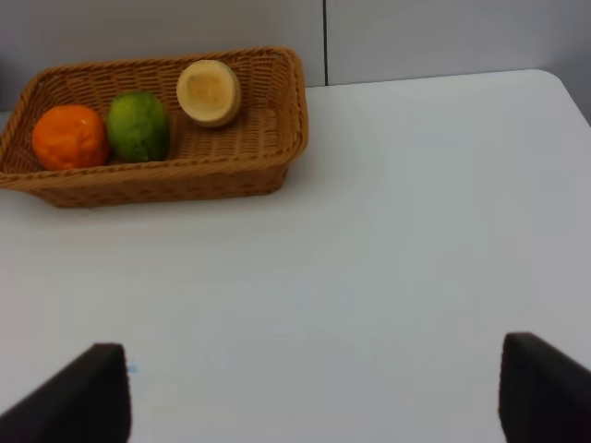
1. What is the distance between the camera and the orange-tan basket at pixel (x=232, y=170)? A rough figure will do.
Along the camera's viewing axis, the orange-tan basket at pixel (x=232, y=170) is 48 cm out.
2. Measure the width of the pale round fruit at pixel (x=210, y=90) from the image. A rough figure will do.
The pale round fruit at pixel (x=210, y=90) is approximately 7 cm in width.
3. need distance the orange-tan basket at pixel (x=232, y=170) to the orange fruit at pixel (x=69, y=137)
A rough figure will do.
Measured point to point, the orange-tan basket at pixel (x=232, y=170) and the orange fruit at pixel (x=69, y=137) are 16 cm apart.
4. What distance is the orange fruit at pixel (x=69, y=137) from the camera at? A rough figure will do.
In this image, the depth of the orange fruit at pixel (x=69, y=137) is roughly 52 cm.
